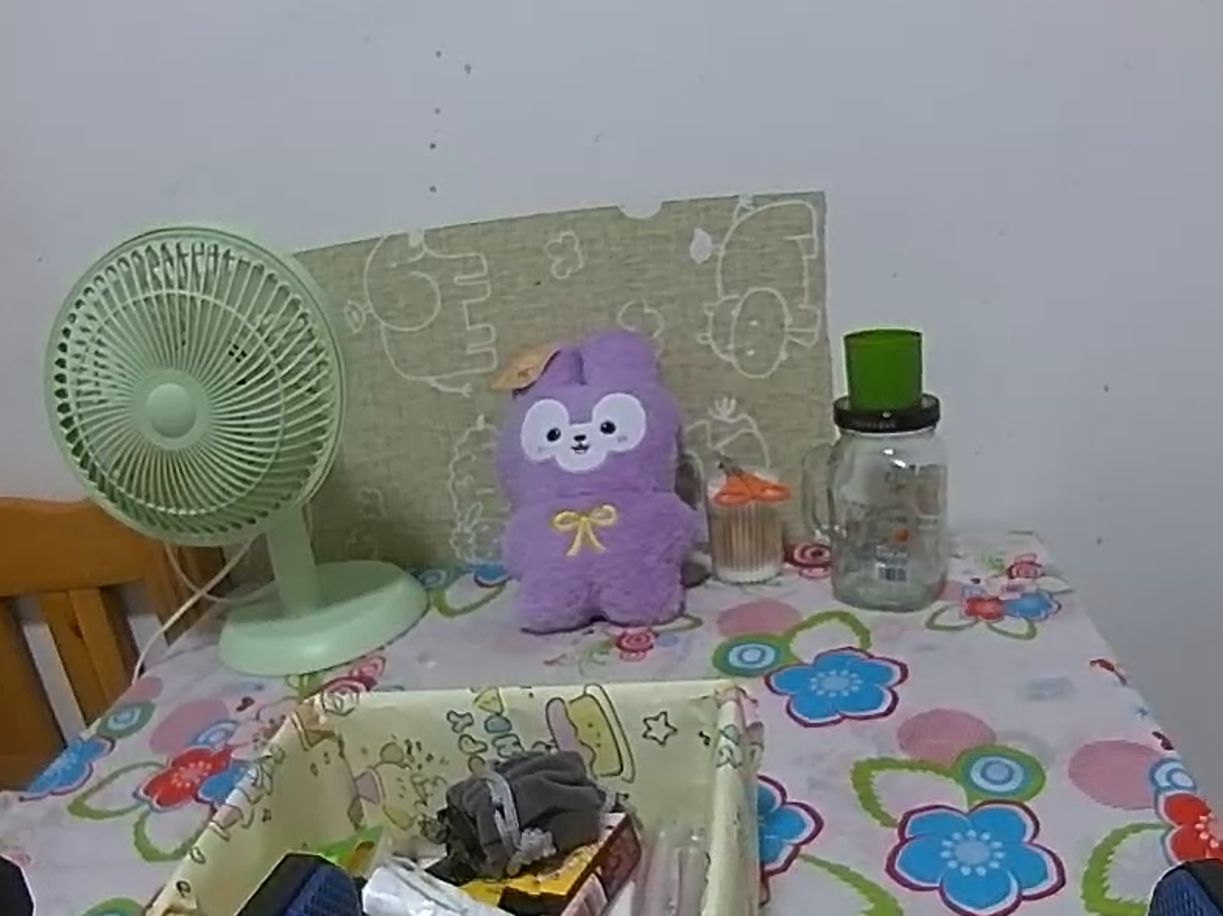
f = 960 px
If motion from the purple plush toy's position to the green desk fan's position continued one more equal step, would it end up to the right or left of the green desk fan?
left
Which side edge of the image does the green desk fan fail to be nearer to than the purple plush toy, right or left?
right
